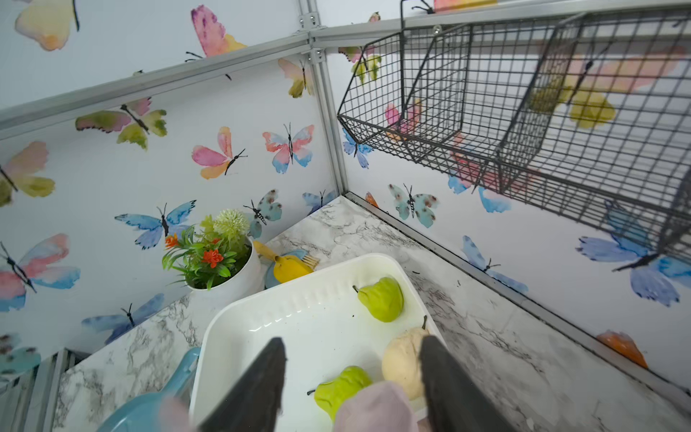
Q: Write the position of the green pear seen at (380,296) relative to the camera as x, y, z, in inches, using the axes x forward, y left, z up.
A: 16.2, -2.2, -5.1
